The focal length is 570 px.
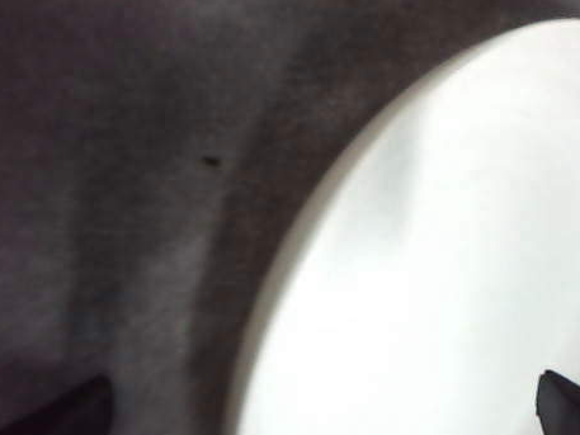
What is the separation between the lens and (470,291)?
189mm

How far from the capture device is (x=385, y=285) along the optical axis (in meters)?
0.166

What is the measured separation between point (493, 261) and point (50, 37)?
0.486 ft

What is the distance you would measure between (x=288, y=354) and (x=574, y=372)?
0.506 feet

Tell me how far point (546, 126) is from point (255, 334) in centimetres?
11.7

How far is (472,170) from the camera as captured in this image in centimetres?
17.4

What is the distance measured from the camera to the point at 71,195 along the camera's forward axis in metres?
0.116

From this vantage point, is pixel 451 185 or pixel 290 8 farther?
pixel 451 185

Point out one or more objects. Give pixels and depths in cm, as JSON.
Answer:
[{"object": "white plate", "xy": [470, 313], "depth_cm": 19.2}]

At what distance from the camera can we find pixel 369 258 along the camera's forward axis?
0.161m

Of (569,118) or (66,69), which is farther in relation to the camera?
(569,118)

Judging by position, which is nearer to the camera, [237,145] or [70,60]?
[70,60]

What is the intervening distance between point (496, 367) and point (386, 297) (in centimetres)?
7.1

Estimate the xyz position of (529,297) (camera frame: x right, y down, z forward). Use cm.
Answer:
(9.0, 3.0, 20.9)

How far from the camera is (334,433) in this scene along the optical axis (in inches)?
6.58

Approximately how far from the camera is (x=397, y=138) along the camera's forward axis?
0.155m

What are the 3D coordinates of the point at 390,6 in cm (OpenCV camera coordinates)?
(2.5, -5.3, 14.8)

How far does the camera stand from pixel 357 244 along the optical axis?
157mm
